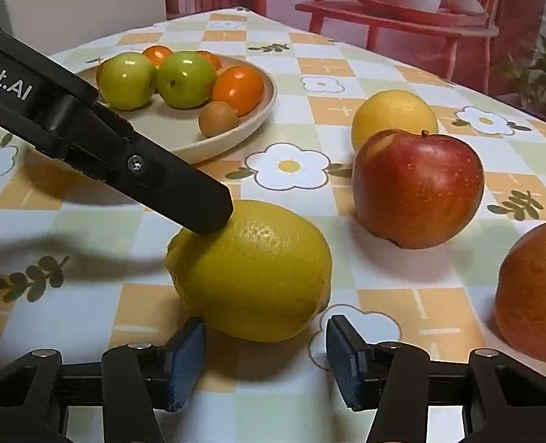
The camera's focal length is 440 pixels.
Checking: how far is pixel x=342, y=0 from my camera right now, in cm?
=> About 81cm.
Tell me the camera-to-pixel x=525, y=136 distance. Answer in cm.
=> About 34cm.
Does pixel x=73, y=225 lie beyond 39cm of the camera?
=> No.
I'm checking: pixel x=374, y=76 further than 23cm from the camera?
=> Yes.
